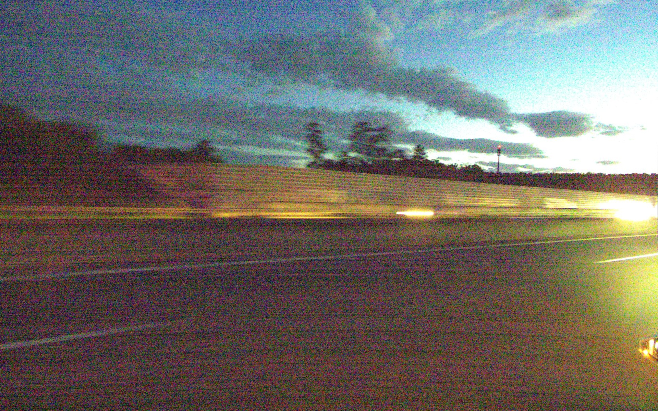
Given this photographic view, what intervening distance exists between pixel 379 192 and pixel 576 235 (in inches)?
773

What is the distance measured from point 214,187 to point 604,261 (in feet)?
82.3

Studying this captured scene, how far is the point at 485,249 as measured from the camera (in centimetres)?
1199

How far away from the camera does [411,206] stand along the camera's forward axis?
38514mm

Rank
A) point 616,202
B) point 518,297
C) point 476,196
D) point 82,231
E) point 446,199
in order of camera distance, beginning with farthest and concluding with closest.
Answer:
1. point 616,202
2. point 476,196
3. point 446,199
4. point 82,231
5. point 518,297

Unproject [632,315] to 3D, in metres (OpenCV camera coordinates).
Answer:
(4.28, 1.48, 4.81)

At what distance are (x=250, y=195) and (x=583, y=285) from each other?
2551 centimetres

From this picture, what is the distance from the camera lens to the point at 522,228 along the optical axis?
16.4 m

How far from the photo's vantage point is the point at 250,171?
95.3 ft

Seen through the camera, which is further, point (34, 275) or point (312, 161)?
point (312, 161)

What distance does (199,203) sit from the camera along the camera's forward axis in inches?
1100

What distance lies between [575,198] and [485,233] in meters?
56.9

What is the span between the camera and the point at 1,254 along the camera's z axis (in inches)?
271

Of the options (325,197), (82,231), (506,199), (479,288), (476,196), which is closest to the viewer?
(479,288)

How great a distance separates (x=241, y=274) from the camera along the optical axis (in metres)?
6.90

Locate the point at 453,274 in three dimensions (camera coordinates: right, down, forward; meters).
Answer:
(2.70, 1.41, 7.46)

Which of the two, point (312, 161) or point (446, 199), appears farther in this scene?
point (312, 161)

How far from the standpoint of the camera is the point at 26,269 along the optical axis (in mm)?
6820

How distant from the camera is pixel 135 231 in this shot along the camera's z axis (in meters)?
8.14

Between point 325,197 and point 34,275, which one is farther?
point 325,197

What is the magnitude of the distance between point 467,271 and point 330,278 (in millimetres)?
3359

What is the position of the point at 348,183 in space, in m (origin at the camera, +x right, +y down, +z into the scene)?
(1.70, -2.37, 34.15)

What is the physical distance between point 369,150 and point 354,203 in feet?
102
